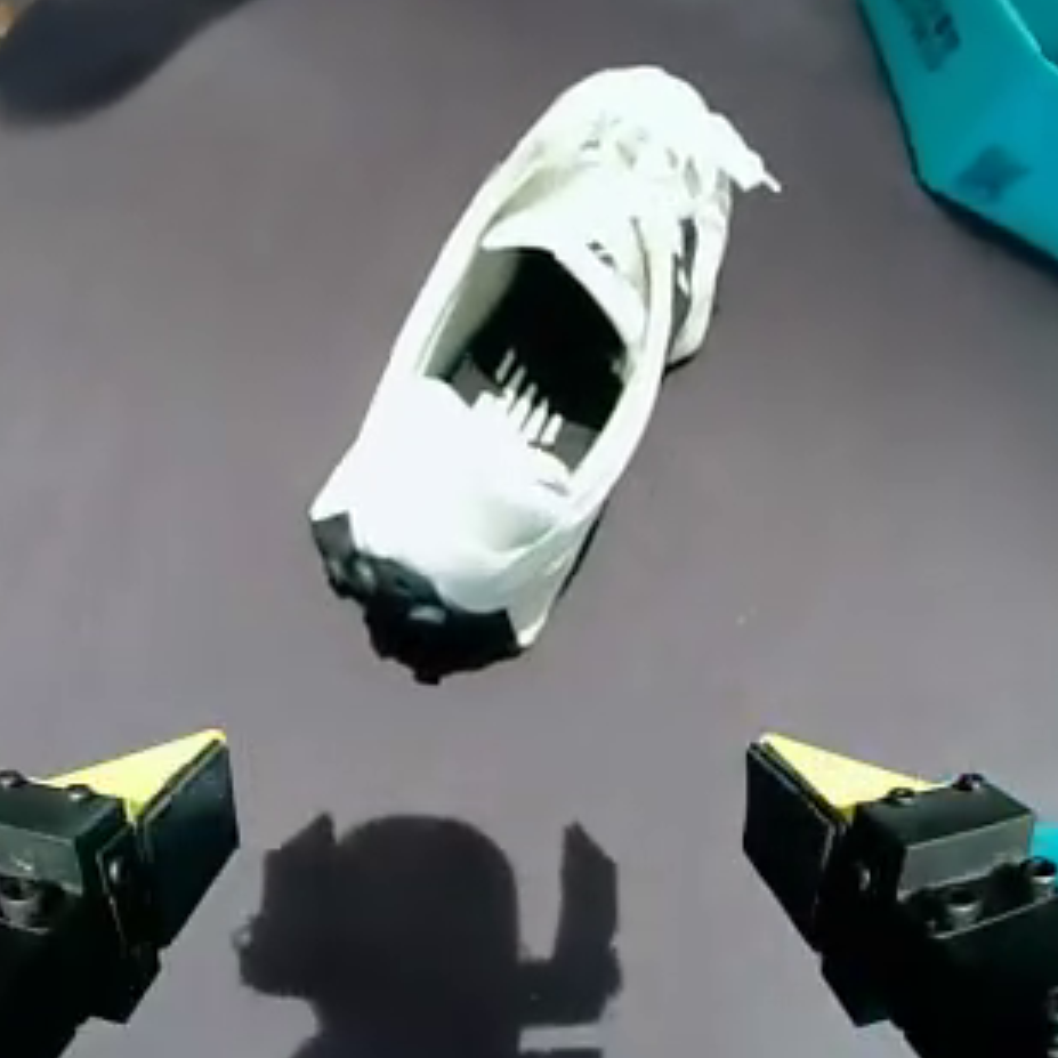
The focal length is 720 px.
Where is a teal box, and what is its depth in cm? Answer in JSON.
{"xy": [1042, 124], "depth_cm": 31.9}
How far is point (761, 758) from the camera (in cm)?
10.6
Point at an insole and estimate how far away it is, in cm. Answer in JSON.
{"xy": [539, 361], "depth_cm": 25.9}
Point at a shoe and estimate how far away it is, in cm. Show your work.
Location: (645, 183)
Edge pixels: (417, 301), (641, 426)
Size in the image = √((641 - 417)² + (426 - 301)²) = 257 px
Real size ≈ 7.7 cm
Depth = focal length · real size / size in the image = 720 · 7.7 / 257 = 21.6 cm
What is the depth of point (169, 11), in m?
0.356
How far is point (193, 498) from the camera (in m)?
0.260
